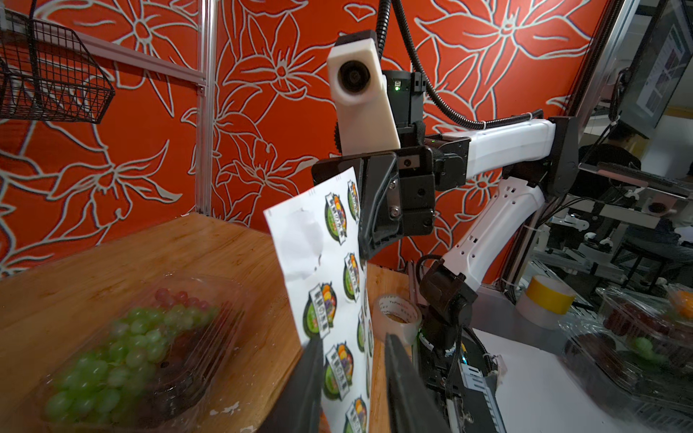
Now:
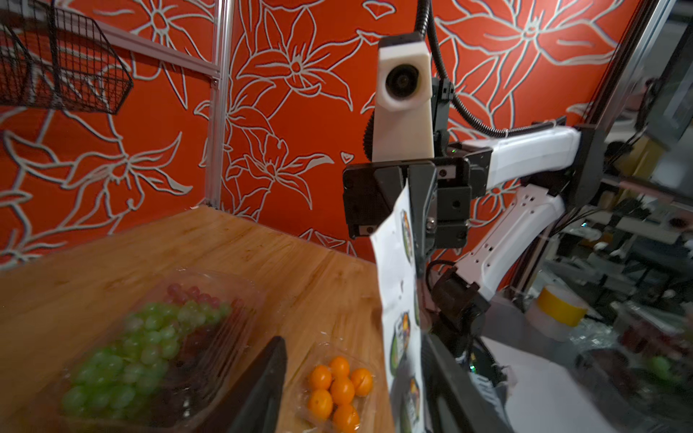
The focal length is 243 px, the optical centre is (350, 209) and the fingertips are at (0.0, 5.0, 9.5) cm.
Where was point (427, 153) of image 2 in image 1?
[393, 145]
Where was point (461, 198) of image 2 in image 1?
[425, 186]
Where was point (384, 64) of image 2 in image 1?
[334, 61]
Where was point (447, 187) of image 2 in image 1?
[410, 176]
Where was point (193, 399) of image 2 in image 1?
[178, 399]
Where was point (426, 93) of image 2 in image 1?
[377, 87]
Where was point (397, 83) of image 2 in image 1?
[349, 78]
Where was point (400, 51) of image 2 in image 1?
[348, 49]
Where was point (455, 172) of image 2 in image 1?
[419, 161]
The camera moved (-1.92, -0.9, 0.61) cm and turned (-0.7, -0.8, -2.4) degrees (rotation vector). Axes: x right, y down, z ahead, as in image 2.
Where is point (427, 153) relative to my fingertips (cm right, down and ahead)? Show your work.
In image 1: (393, 145)
Lens distortion: small
Corrected for the turn = (393, 145) rotated by (0.7, 0.8, 2.4) degrees = (399, 144)
Disparity in x = 399 − 427 = -28 px
Pixels from centre = 399 − 350 = 49 px
Depth = (focal length × move right − pixels from centre × move ahead) / disparity = (243 × (-1.92) − 49 × 0.61) / (-28) = (-466.56 − 29.89) / (-28) = -496.45 / (-28) = 17.7 cm
Right of the camera ≈ 5.7 cm
Down from the camera ≈ -3.8 cm
From the fingertips = (right, down, depth) − fingertips = (5.7, -3.8, 17.7) − (0.0, 5.0, 9.5) = (5.7, -8.8, 8.2) cm
Between the fingers? no
